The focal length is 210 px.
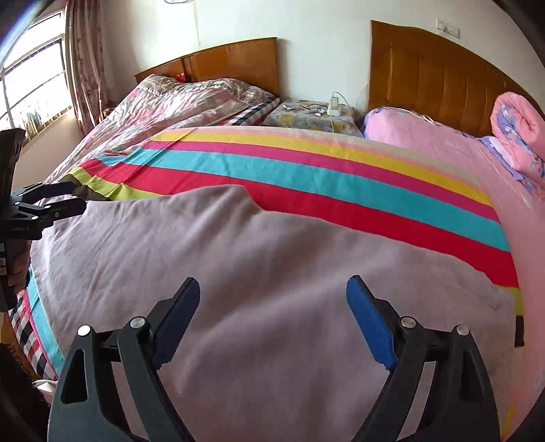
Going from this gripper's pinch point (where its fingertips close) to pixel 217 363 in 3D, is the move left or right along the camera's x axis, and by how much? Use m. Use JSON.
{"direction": "left", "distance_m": 0.045}

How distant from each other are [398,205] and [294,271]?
0.575 ft

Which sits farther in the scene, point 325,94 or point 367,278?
point 325,94

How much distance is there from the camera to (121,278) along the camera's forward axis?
192mm

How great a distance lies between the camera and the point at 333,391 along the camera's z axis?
0.362 ft

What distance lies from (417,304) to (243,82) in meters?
1.592

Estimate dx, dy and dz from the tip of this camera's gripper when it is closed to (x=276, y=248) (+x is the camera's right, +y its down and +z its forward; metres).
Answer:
(0.001, -0.015, 0.064)

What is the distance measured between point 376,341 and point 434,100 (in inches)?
56.32

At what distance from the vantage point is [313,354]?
0.429 feet

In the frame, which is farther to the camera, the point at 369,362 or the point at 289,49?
the point at 289,49

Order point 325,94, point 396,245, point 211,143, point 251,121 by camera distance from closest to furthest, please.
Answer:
point 396,245 < point 211,143 < point 251,121 < point 325,94

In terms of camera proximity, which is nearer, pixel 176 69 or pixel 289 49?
pixel 289 49

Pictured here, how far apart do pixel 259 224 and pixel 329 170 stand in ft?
0.512

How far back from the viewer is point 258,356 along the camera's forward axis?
0.439ft

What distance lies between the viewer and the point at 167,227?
23.3cm

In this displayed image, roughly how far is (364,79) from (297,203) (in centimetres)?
136.1

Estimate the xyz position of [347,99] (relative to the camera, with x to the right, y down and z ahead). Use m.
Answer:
(0.507, -0.880, 1.210)

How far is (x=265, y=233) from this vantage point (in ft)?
0.674

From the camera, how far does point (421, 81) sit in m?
0.785

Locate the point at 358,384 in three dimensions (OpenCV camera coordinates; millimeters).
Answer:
(61, 114, 110)

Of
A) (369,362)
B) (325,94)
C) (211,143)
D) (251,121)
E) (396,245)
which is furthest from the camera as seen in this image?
(325,94)

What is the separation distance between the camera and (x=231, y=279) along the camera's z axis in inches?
7.05

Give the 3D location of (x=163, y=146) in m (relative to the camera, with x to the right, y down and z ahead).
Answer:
(-0.264, -0.188, 0.427)

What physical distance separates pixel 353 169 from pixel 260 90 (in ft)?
4.177

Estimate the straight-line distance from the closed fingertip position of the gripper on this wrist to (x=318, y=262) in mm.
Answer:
66

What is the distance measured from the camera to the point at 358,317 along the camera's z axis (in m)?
0.096

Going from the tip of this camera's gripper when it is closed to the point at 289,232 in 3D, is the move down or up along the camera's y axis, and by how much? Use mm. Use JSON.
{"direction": "up", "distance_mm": 30}
